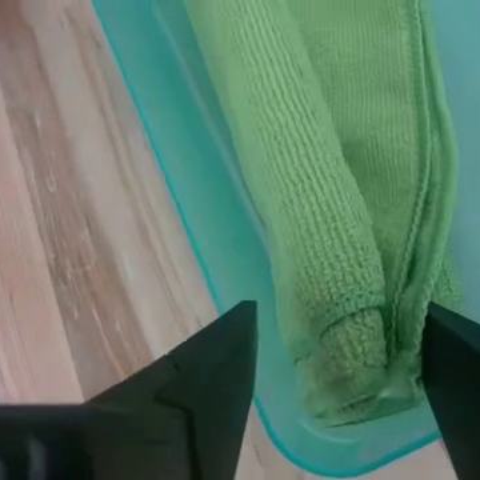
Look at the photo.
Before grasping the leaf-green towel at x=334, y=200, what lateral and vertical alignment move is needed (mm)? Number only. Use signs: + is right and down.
0, -26

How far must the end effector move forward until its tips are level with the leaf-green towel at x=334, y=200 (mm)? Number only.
13

